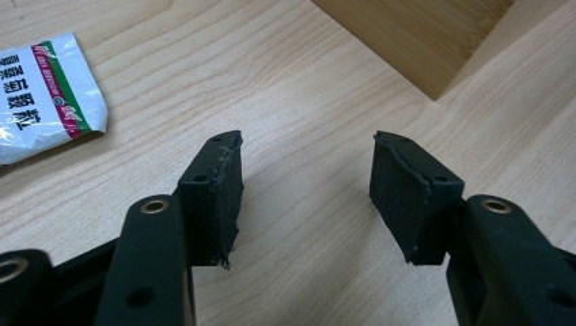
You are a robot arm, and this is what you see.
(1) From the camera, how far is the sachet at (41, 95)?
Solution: ~105 millimeters
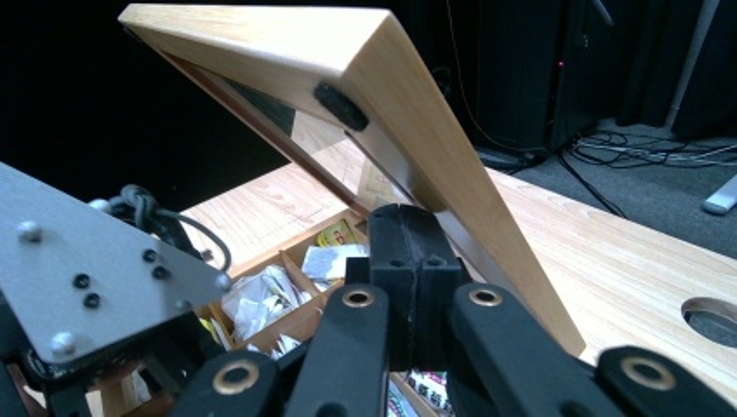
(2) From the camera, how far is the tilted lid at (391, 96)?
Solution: ~70 millimeters
